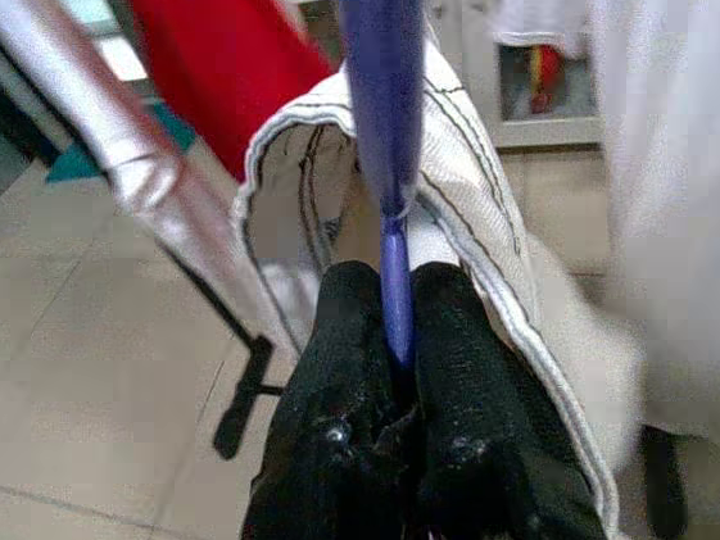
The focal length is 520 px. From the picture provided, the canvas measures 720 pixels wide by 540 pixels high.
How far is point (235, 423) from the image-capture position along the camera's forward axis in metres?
0.898

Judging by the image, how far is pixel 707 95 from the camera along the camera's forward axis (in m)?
0.331

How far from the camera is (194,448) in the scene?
0.898 m

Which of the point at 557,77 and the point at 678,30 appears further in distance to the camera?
the point at 557,77

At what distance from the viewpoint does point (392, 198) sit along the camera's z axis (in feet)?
0.239

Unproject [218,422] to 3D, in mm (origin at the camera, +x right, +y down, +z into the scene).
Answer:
(-248, 266, 915)

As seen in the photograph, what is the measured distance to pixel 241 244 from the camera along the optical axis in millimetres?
130

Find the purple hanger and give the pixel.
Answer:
[383, 103]

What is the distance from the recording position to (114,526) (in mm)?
854

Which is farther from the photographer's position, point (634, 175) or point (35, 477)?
point (35, 477)

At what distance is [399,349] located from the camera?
0.075 meters

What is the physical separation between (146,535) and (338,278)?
918mm

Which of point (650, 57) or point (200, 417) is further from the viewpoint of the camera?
point (200, 417)

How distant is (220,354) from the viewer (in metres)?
1.000

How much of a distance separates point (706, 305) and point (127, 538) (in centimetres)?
87.0

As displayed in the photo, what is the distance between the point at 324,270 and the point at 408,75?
0.291 feet

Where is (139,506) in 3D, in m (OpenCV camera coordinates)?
(-0.364, 0.388, 0.864)
